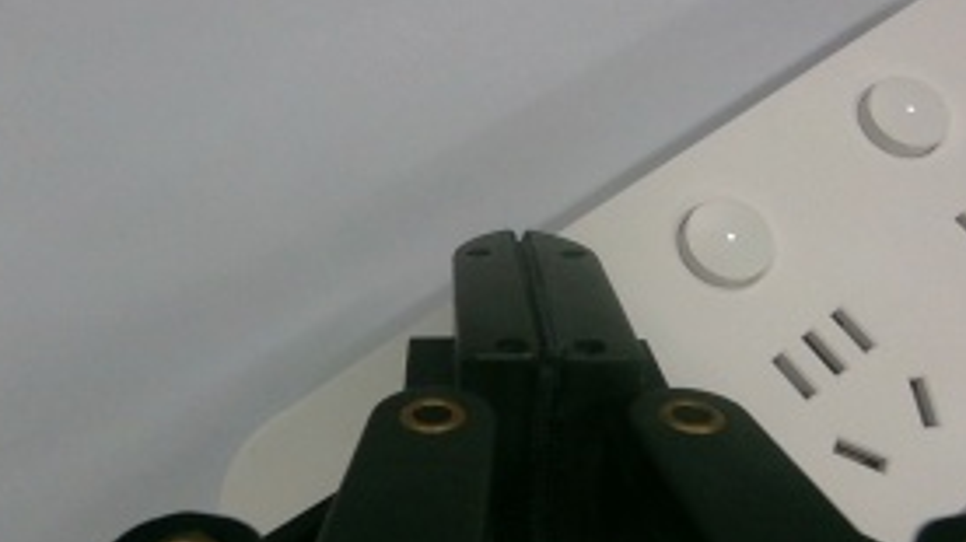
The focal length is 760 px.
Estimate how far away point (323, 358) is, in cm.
14.2
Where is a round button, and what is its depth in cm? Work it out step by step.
Location: (726, 239)
Opposite edges: (680, 243), (771, 243)
Size in pixels = 771 − 680 = 91 px
Real size ≈ 1.5 cm
Depth = focal length × real size / size in pixels = 760 × 1.5 / 91 = 12.5 cm
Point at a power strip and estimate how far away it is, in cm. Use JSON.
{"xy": [911, 253], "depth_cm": 12.1}
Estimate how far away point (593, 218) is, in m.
0.12
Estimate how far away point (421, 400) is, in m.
0.08
